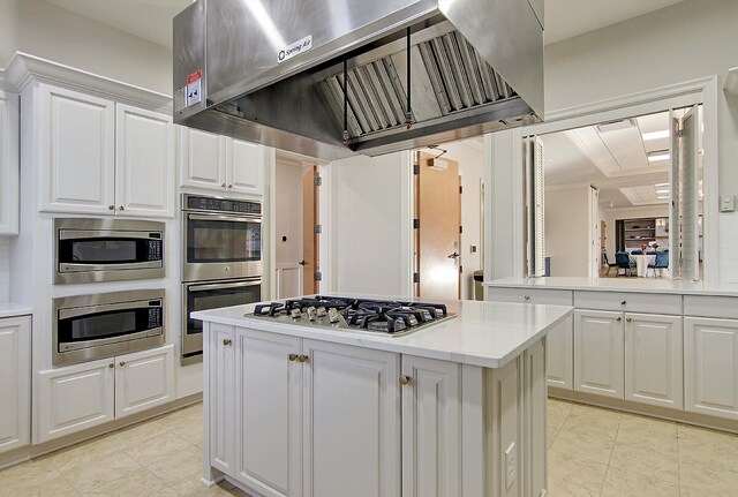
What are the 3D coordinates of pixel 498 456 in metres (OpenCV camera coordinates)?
(0.40, 0.64, 1.23)

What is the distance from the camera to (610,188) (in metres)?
9.21

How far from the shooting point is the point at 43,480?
2.08m

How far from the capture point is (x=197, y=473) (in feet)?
6.93

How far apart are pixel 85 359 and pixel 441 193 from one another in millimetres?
3861

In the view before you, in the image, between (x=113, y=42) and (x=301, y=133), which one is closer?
(x=301, y=133)

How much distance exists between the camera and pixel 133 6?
2793mm

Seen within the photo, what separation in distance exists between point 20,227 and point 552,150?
6.14 meters

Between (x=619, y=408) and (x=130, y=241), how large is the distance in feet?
11.7

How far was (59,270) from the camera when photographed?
2.35 m

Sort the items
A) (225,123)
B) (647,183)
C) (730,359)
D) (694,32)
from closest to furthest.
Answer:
(225,123) < (730,359) < (694,32) < (647,183)

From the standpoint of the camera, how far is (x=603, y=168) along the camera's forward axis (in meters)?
7.41

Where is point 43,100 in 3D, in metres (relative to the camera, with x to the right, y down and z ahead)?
(-1.85, -0.84, 2.28)

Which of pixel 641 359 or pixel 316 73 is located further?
pixel 641 359

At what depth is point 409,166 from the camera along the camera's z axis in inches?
171

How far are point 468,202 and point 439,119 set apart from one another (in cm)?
448

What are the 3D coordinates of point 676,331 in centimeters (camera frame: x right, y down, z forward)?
(195, 53, 255)

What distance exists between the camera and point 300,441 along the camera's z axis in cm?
158

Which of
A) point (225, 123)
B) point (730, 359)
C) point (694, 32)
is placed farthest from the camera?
point (694, 32)

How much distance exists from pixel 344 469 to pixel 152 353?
1916 millimetres

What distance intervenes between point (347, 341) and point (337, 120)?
115 centimetres

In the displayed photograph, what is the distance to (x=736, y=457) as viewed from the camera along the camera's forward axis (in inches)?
86.8

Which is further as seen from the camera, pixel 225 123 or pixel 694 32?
pixel 694 32
